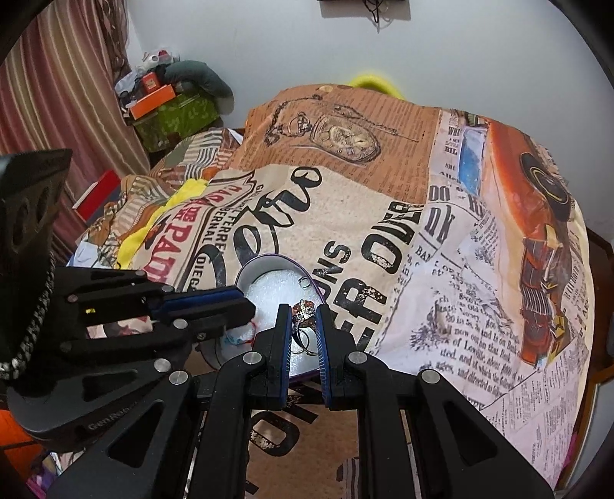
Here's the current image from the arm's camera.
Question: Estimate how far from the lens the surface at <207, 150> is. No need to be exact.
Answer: It's 32 inches away.

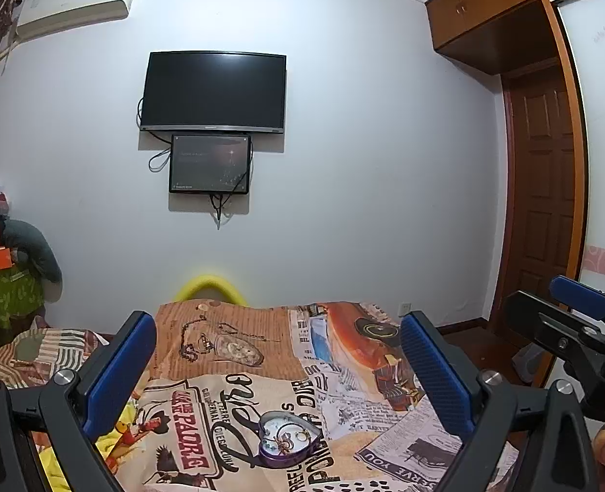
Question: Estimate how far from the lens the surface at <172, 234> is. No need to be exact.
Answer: It's 57 inches away.

